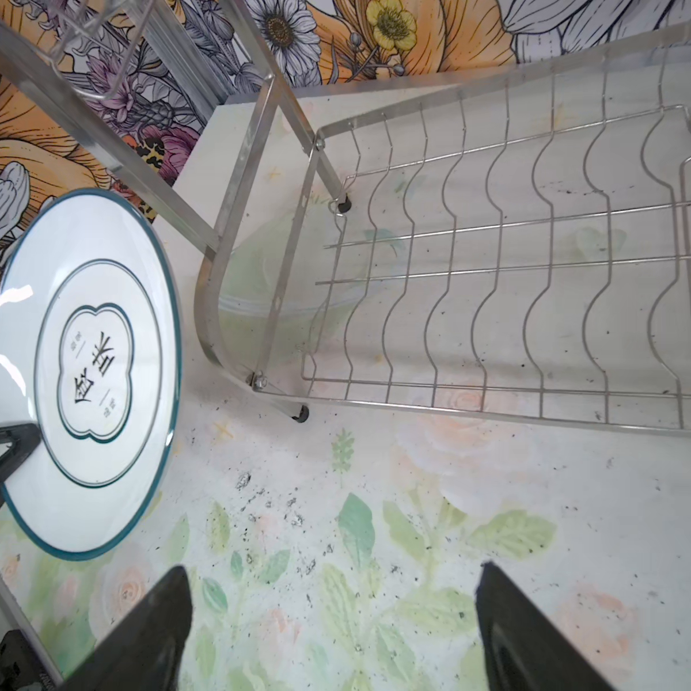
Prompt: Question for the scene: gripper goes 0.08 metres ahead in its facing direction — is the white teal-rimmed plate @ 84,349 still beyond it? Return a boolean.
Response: True

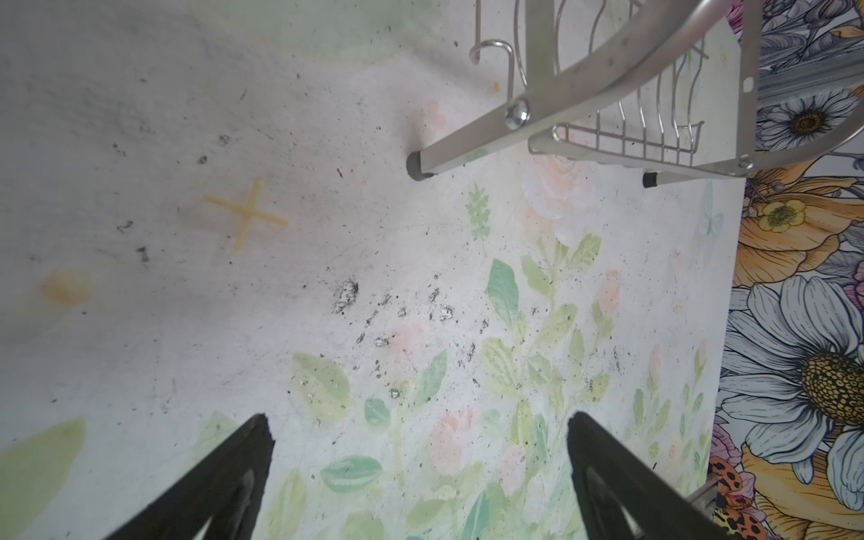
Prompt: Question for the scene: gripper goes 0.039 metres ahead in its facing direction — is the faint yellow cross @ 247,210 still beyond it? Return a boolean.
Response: True

